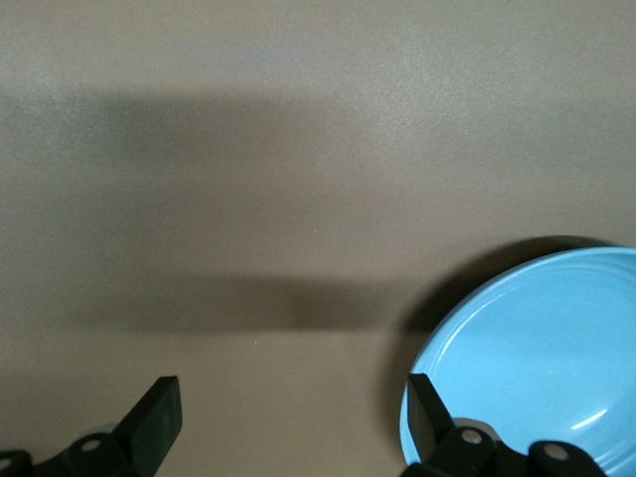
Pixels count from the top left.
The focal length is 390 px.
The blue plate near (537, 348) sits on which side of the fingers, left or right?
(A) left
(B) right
(B)

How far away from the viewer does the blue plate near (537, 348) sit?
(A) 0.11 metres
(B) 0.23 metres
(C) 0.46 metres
(B)

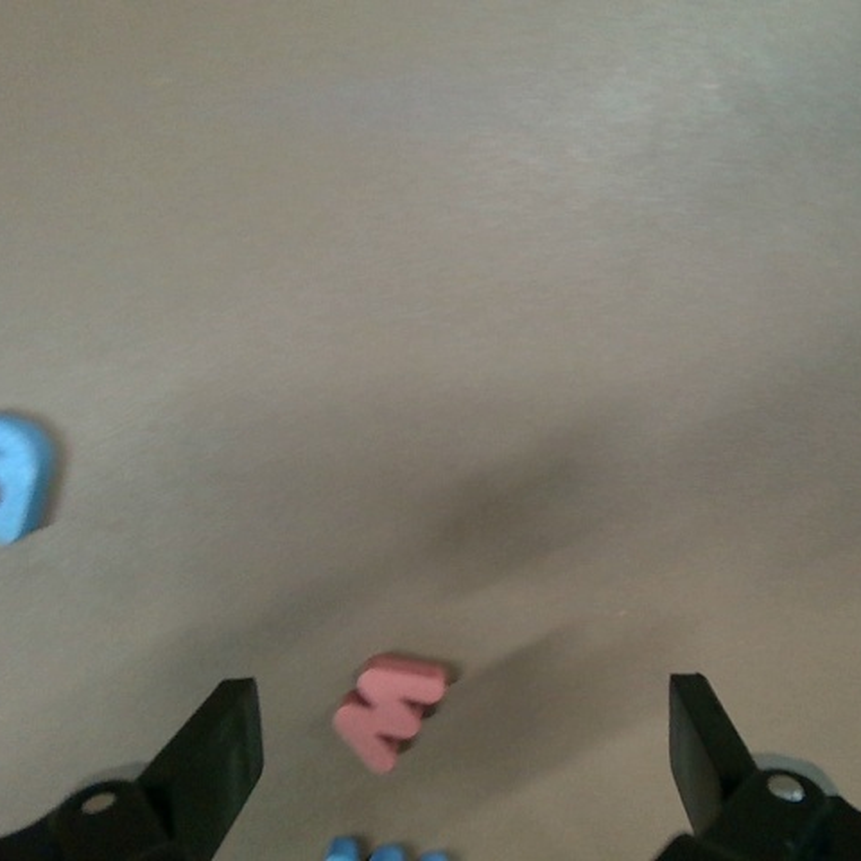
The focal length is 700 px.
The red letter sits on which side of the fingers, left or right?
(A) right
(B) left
(B)

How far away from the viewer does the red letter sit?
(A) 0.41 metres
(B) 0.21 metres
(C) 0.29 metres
(B)

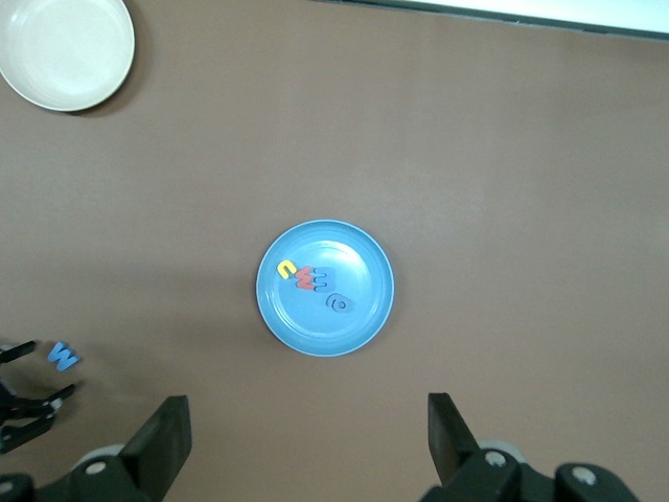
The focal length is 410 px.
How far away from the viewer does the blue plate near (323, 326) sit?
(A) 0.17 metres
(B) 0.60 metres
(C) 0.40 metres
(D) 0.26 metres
(B)

